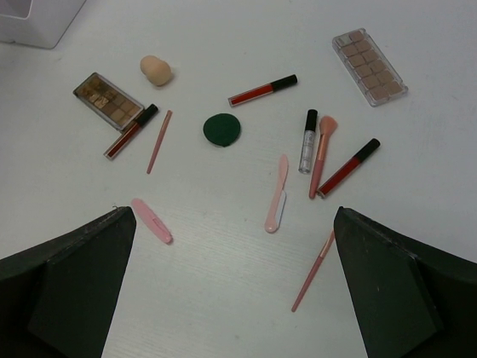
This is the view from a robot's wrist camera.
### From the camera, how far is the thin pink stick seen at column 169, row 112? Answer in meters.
0.498

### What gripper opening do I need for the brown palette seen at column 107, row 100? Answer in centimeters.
5.0

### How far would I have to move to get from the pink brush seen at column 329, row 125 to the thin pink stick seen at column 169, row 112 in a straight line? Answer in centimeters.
22.8

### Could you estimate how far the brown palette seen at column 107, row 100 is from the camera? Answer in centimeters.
52.0

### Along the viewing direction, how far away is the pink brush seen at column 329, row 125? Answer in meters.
0.439

